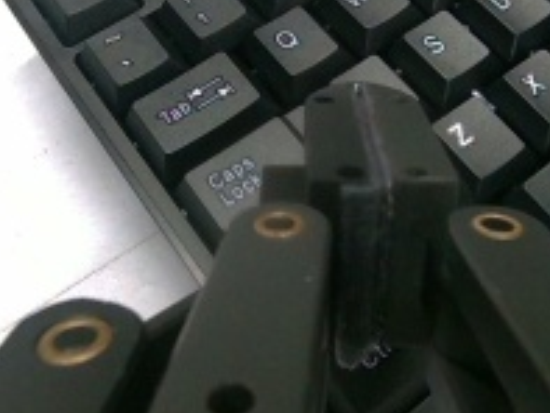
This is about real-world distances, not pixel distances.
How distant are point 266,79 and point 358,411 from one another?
6.6 cm

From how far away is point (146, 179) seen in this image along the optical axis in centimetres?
11.4

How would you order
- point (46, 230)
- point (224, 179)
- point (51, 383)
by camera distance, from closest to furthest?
point (51, 383) → point (224, 179) → point (46, 230)

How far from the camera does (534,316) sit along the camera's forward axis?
54 mm

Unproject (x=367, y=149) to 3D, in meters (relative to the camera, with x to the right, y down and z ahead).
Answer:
(0.012, -0.007, 0.078)

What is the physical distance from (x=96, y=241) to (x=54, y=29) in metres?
0.05

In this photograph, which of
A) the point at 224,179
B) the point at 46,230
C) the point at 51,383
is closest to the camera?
the point at 51,383

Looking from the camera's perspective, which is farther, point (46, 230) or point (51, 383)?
point (46, 230)

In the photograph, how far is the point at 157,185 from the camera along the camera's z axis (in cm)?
11.4

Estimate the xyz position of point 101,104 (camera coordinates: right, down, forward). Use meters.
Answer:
(-0.034, -0.020, 0.122)

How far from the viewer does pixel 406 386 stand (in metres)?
0.10

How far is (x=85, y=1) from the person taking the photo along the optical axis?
0.13m

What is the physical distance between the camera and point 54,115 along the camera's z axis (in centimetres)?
14.3

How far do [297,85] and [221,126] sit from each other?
1.7 cm

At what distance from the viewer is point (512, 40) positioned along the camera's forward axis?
119 millimetres

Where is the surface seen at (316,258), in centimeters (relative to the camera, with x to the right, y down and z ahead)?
(0.5, 0.5, 6.4)

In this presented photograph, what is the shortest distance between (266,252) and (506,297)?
25mm

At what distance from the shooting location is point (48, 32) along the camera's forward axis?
0.429 feet

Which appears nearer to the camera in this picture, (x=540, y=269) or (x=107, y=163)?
(x=540, y=269)

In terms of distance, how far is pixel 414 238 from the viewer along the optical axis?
73 mm

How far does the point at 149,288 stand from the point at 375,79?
61 millimetres

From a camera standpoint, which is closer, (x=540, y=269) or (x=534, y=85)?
(x=540, y=269)
